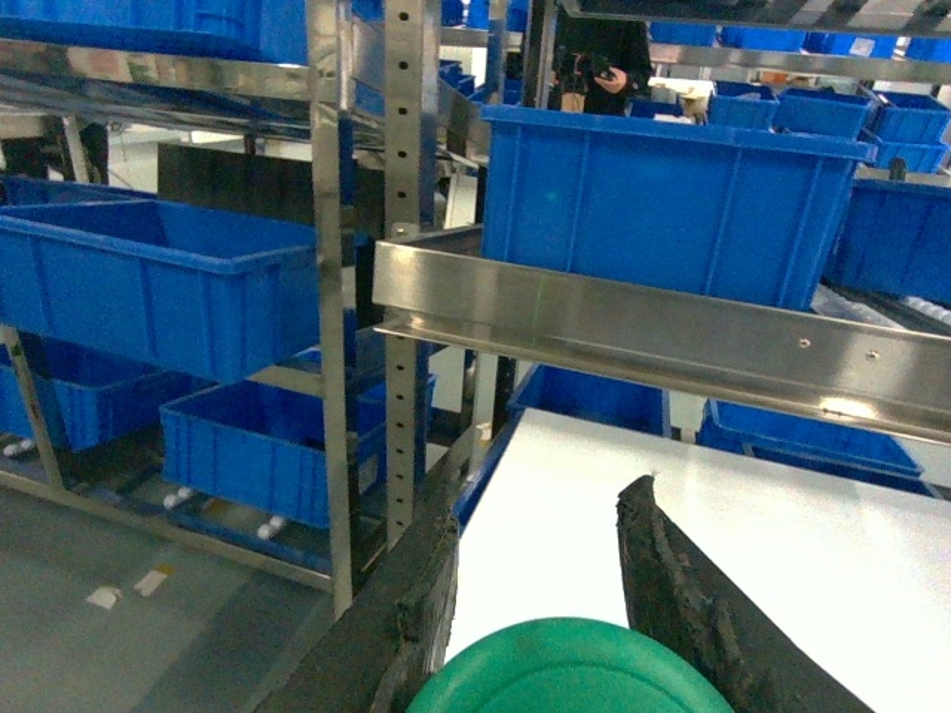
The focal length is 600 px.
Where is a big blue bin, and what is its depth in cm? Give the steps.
Position in the image: (672, 207)
Opposite edges: (488, 190), (837, 225)
Size in pixels = √((837 − 488)² + (225 − 190)²) = 351 px
Physical size ≈ 32.2 cm
Depth = focal length × physical size ÷ size in pixels = 600 × 32.2 ÷ 351 = 55.0 cm
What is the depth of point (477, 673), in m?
0.068
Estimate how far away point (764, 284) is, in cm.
55.8
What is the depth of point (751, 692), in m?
0.061
